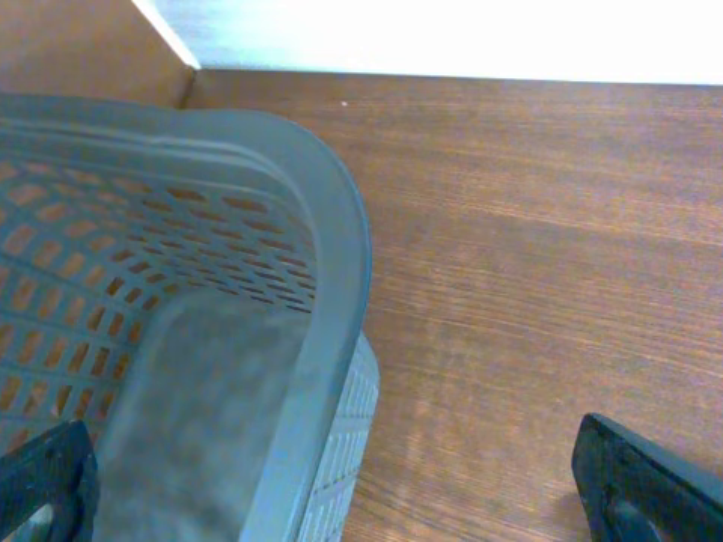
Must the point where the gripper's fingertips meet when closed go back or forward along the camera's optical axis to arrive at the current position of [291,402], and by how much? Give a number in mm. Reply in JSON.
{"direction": "forward", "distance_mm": 60}

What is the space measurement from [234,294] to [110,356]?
119 mm

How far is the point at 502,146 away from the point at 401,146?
3.90 inches

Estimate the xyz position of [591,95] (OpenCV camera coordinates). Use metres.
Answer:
(0.217, -0.167, 0.472)

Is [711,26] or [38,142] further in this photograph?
[711,26]

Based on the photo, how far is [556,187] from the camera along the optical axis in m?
0.45

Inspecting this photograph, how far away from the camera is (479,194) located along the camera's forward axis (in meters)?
0.47

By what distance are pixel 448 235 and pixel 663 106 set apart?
22.5 cm

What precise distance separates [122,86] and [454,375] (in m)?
0.47

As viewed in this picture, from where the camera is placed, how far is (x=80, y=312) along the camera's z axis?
0.38 metres

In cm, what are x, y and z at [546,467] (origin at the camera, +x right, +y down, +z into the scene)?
(14.2, 15.1, 38.1)

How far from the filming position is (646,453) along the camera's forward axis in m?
0.08

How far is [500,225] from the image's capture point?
45.3 centimetres

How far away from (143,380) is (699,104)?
0.56 meters

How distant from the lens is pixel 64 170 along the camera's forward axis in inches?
10.73

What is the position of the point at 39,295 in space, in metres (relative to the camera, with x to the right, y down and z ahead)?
(-0.236, 0.018, 0.346)

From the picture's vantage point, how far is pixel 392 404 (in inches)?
16.65

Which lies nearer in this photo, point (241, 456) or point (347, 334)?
point (347, 334)

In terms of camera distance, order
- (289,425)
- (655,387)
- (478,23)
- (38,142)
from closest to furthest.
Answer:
(289,425), (38,142), (655,387), (478,23)

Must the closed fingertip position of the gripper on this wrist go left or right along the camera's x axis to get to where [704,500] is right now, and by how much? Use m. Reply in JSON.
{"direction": "right", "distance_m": 0.052}

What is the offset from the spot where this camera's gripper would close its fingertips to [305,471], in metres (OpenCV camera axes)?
(-0.012, 0.028, 0.055)

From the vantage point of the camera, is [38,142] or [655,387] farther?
[655,387]

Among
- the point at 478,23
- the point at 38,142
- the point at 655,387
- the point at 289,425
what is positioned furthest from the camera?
the point at 478,23

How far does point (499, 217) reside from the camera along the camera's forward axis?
1.494ft

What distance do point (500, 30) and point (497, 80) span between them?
0.192 feet

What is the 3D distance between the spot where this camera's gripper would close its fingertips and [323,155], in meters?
0.11

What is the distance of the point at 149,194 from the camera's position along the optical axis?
0.25 metres
